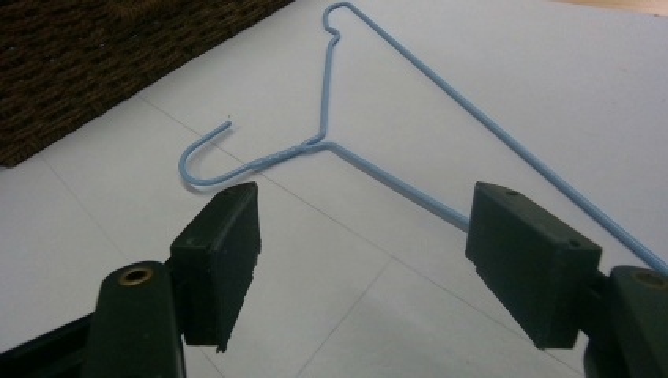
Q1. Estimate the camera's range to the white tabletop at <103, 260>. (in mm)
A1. 201

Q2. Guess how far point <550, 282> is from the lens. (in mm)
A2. 69

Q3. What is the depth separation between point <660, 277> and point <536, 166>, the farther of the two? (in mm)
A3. 134

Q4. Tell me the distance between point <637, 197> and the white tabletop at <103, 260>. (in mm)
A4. 297

